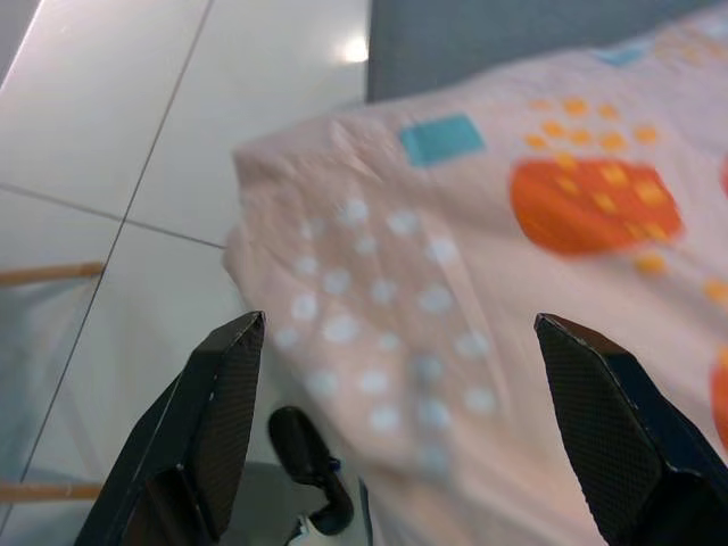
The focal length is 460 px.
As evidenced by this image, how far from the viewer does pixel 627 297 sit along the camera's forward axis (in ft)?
0.573

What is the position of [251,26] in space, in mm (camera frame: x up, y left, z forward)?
(442, 207, 859)

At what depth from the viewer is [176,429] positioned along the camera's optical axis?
7.4 cm

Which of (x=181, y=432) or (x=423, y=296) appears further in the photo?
(x=423, y=296)

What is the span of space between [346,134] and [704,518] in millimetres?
197

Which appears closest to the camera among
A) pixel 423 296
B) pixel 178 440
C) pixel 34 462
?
pixel 178 440

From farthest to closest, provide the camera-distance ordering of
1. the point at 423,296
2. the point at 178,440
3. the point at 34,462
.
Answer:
the point at 34,462, the point at 423,296, the point at 178,440

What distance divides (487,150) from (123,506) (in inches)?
7.13

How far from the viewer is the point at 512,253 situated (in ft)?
0.627

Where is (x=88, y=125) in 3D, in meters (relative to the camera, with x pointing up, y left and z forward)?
(0.258, 0.509, 0.856)

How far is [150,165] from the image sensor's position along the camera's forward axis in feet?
2.692

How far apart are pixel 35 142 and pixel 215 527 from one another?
3.289ft

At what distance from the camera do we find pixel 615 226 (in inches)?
7.07

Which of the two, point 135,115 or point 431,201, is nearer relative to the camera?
point 431,201

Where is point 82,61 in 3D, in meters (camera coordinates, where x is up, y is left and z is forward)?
(0.389, 0.539, 0.888)

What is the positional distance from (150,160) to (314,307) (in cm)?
73.0

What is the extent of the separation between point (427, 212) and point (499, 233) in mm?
33

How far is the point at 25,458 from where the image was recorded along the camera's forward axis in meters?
0.733

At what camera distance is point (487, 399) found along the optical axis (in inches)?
7.04

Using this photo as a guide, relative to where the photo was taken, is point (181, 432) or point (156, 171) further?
point (156, 171)

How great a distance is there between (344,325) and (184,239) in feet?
2.095

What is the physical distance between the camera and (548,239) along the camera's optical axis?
0.187 m

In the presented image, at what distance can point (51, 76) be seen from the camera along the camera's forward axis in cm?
88.5
